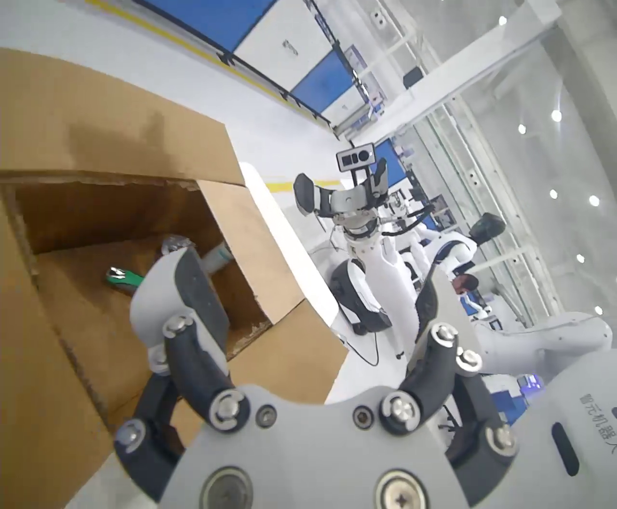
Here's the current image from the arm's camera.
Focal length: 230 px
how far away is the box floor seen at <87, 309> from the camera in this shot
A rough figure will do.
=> 28 cm
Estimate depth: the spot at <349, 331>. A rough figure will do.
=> 210 cm
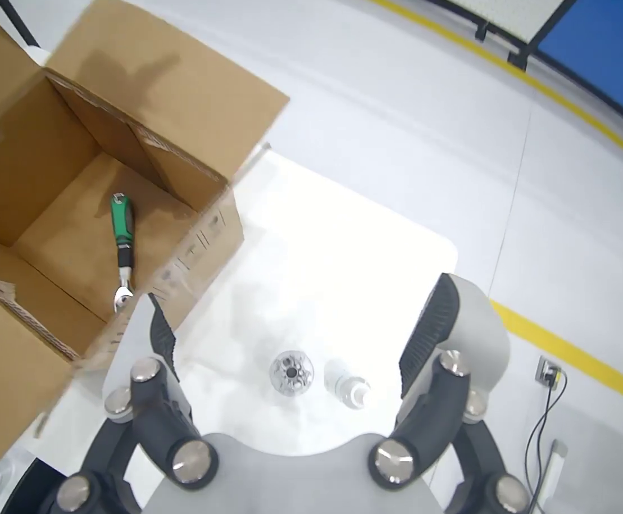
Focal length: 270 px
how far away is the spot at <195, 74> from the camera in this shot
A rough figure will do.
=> 30 cm
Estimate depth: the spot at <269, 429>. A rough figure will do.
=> 37 cm
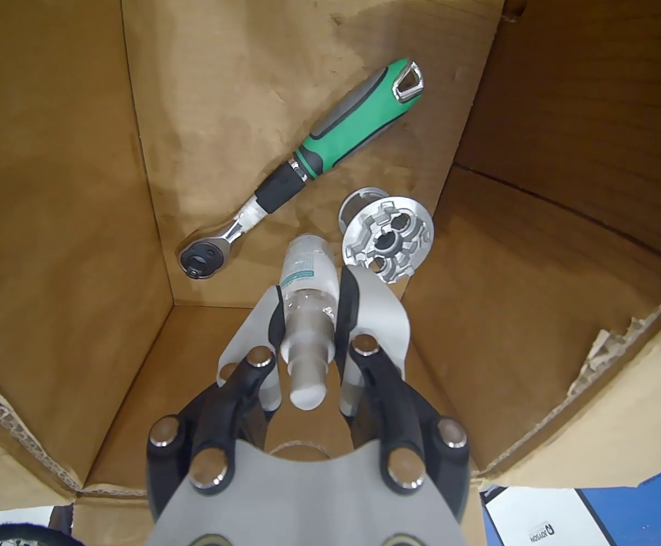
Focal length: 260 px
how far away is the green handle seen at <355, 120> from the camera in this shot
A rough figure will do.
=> 15 cm
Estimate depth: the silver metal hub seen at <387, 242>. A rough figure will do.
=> 17 cm
